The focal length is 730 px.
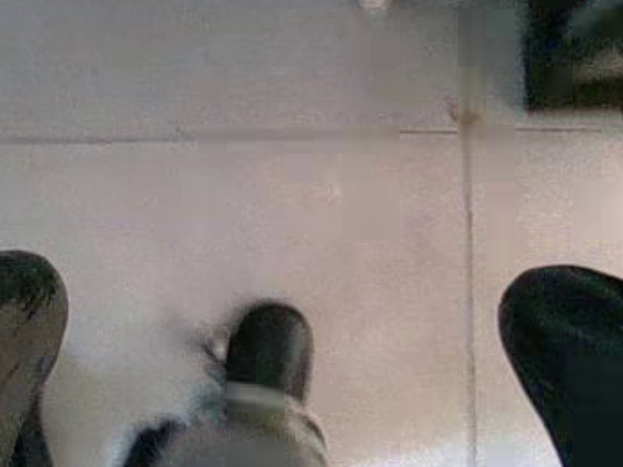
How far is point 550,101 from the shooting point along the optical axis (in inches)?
24.05

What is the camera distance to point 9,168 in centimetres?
62.3

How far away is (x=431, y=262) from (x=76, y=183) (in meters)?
0.317

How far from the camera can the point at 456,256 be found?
64.0 cm

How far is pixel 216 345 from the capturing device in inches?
24.87

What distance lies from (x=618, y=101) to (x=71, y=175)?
461 millimetres

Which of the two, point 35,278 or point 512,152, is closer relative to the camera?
point 35,278

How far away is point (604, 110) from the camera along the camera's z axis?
627 mm

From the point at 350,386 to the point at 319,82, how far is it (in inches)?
10.38

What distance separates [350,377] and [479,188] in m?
0.197

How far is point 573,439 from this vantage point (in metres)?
0.094

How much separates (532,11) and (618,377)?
0.588 meters

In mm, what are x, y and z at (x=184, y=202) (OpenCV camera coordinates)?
(-112, -27, 627)

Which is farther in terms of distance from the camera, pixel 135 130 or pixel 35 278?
pixel 135 130

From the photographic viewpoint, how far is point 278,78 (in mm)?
625

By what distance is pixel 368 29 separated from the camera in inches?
24.70

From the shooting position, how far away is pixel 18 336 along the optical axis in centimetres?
8.6

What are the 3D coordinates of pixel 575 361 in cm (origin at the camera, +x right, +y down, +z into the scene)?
(3.1, 1.5, 9.2)

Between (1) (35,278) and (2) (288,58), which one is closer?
(1) (35,278)

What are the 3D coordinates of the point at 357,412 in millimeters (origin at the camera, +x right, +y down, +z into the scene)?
(37, 153, 637)

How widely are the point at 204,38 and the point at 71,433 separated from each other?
367 millimetres
